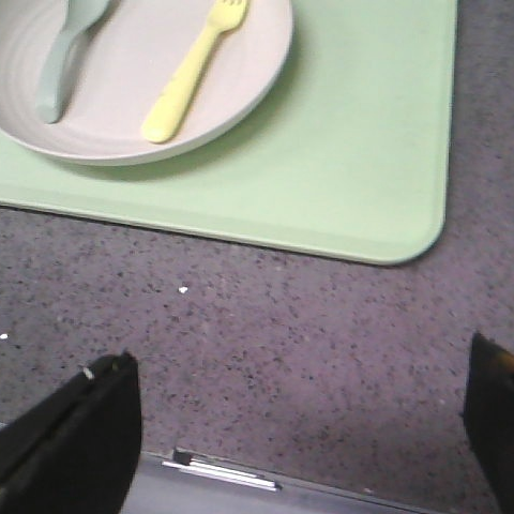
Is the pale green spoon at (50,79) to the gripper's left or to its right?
Left
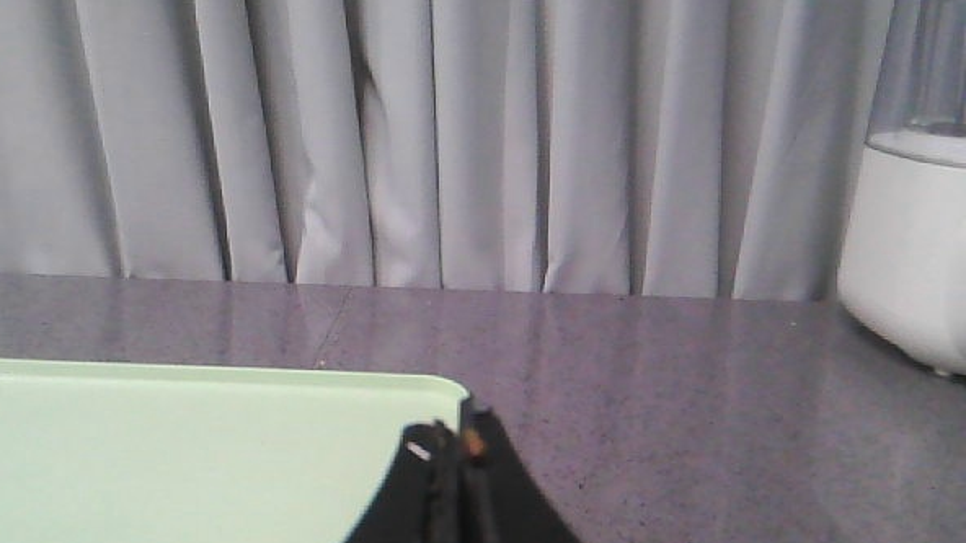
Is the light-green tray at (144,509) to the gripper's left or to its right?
Left
